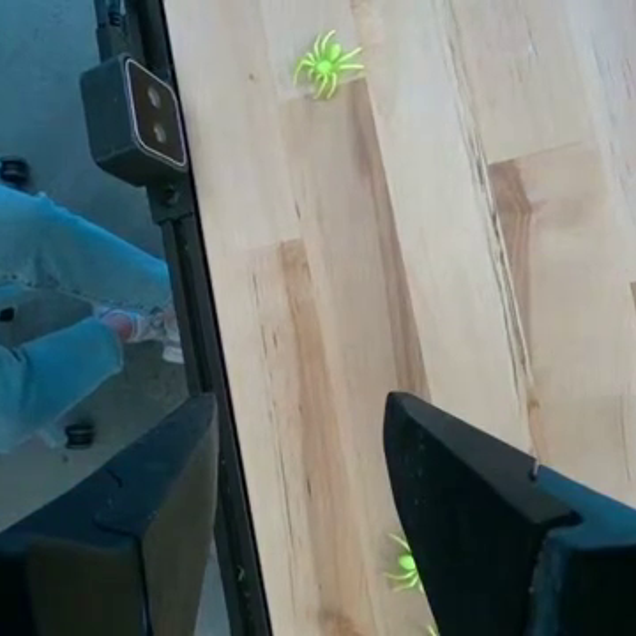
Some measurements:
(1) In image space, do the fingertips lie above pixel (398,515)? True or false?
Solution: true
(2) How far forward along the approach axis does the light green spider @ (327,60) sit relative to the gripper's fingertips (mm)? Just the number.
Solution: 210
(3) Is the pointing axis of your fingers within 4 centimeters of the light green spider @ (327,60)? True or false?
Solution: false
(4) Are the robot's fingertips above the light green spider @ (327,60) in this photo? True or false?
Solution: false
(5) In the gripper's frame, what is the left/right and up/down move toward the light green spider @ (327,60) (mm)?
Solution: right: 25, up: 74
